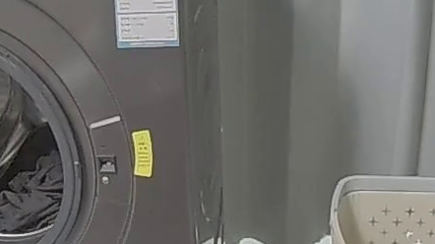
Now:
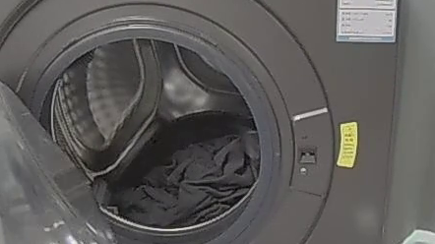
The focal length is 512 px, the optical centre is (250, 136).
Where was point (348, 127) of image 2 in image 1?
[141, 135]
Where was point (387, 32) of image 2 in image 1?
[167, 36]
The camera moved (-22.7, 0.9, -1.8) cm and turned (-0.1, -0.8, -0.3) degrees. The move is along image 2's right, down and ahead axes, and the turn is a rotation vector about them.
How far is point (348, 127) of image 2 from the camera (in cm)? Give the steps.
Match in image 1: (141, 135)
Lens distortion: small
Without the rotation = (141, 135) rotated by (0.1, 0.8, 0.3) degrees = (148, 134)
Disparity in x = 148 − 348 = -200 px
Pixels from centre = 148 − 250 = -102 px
Depth = (focal length × move right − pixels from centre × move ahead) / disparity = (512 × (-22.7) − (-102) × (-1.8)) / (-200) = (-11622.4 − 183.6) / (-200) = -11806 / (-200) = 59.0 cm
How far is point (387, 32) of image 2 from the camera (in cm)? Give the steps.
Match in image 1: (167, 36)
Lens distortion: small
Without the rotation = (167, 36) rotated by (0.1, 0.8, 0.3) degrees = (175, 35)
Disparity in x = 175 − 387 = -212 px
Pixels from centre = 175 − 250 = -75 px
Depth = (focal length × move right − pixels from centre × move ahead) / disparity = (512 × (-22.7) − (-75) × (-1.8)) / (-212) = (-11622.4 − 135) / (-212) = -11757.4 / (-212) = 55.5 cm
